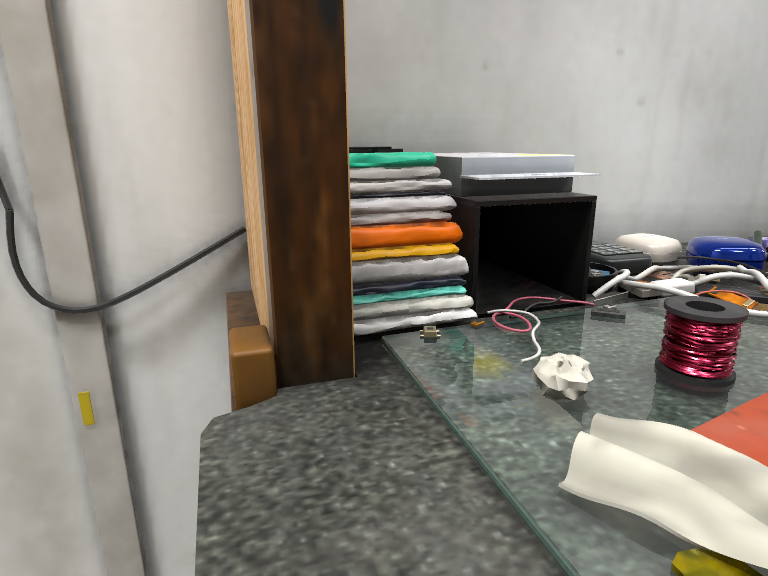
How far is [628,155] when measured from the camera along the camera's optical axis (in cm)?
45.6

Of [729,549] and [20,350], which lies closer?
[729,549]

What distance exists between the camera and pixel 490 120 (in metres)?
0.407

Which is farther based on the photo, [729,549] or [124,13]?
[124,13]

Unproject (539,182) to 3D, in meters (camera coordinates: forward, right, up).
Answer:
(0.298, 0.092, 0.063)

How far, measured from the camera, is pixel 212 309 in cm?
37.9

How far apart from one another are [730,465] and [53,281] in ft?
1.217

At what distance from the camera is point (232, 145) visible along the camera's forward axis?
1.159 feet

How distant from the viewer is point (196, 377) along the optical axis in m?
0.389

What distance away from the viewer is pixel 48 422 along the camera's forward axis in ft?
1.196

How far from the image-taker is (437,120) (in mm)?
393

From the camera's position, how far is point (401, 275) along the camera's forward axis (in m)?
0.261

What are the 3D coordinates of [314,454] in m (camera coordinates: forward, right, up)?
(0.161, -0.022, -0.053)

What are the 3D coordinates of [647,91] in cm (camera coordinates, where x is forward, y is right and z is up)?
(44.4, 23.3, 17.4)

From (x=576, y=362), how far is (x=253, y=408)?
123 millimetres

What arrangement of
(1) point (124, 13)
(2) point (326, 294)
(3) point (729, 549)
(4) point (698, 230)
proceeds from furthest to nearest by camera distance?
(4) point (698, 230), (1) point (124, 13), (2) point (326, 294), (3) point (729, 549)

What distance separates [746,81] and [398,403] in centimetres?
50.0

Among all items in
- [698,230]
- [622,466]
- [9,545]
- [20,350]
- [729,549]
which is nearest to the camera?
[729,549]

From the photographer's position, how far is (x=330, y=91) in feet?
0.595

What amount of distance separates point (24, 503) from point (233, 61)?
1.161ft

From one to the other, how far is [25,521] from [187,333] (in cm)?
18.7

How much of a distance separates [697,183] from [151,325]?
0.507 m

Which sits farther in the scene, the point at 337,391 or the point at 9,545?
the point at 9,545
